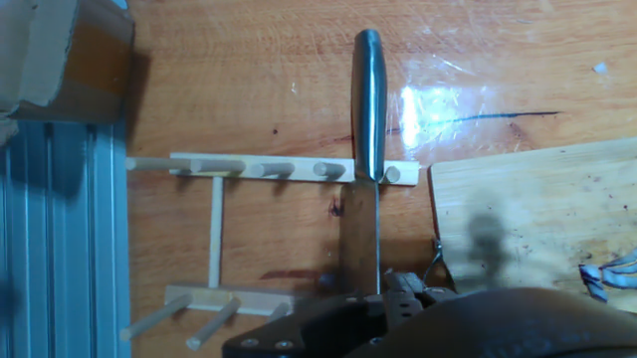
Query: Compare the depth of the knife at (369, 94) and the wooden peg rack at (214, 244). Which is farther?
[A] the knife
[B] the wooden peg rack
Result: [B]
Query: I'd like the distance from the camera to the spot at pixel (28, 304).
[A] 72.9 cm
[B] 39.9 cm
Result: [B]
Query: Taking depth into account, what's the distance between the knife at (369, 94) and the wooden peg rack at (214, 244)?
[A] 39.0 cm
[B] 26.5 cm
[C] 57.4 cm
[D] 18.0 cm
Result: [D]
